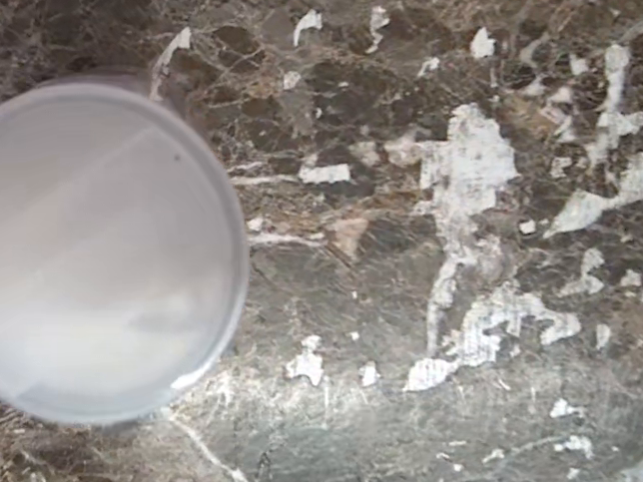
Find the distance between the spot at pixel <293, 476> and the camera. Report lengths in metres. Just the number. 0.285
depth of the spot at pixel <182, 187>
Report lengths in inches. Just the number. 5.0
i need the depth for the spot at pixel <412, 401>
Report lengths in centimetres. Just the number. 28.6
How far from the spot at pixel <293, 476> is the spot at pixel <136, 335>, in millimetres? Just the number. 169
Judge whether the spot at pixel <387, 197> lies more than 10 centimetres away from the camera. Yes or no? yes
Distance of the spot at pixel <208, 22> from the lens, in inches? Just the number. 9.2
